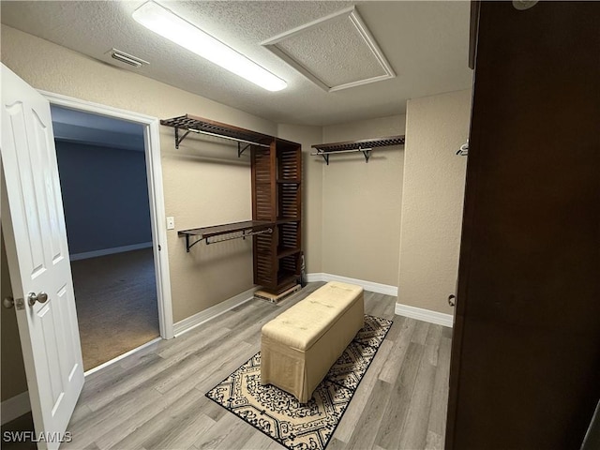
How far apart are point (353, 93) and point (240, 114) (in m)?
1.39

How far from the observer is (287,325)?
1.84 meters

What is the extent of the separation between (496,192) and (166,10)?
1.77 meters

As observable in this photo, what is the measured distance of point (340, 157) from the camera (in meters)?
3.80

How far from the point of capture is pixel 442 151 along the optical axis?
2617mm

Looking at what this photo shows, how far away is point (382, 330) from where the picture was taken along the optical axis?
2.70m

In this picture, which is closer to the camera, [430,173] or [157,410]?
[157,410]

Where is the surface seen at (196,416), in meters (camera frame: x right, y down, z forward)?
(-0.68, 1.26, 1.65)

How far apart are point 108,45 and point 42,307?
172cm

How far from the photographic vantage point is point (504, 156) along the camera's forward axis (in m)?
0.69

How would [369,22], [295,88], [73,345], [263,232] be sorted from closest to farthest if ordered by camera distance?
[369,22] → [73,345] → [295,88] → [263,232]

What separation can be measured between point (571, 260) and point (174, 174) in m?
2.72

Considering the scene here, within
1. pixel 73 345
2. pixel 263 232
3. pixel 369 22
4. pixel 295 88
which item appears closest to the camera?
pixel 369 22

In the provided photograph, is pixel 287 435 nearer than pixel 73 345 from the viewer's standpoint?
Yes

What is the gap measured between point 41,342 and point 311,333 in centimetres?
154

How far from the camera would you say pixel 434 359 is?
2.21 m

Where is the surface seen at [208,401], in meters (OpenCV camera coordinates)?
(-0.64, 1.24, 1.77)

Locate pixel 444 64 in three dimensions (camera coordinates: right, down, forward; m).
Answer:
(1.12, -1.24, 1.95)

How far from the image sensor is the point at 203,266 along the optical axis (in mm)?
2828

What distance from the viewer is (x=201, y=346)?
242 centimetres

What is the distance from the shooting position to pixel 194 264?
8.95ft

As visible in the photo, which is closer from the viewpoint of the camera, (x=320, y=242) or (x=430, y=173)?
(x=430, y=173)

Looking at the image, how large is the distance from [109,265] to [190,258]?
3646 millimetres
